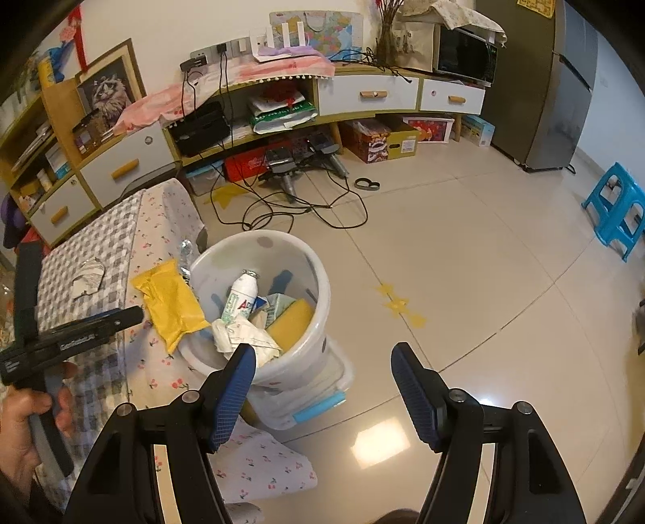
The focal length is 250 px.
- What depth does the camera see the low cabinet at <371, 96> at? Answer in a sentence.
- Measured from the camera, the low cabinet at <371, 96> is 767 millimetres away.
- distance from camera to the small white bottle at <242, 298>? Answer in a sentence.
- The distance between the lens and the small white bottle at <242, 298> is 326 millimetres.
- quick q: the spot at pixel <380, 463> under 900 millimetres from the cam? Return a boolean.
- true
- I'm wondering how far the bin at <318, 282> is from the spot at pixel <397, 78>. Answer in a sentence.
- The bin at <318, 282> lies at a distance from the spot at pixel <397, 78> of about 996 millimetres.
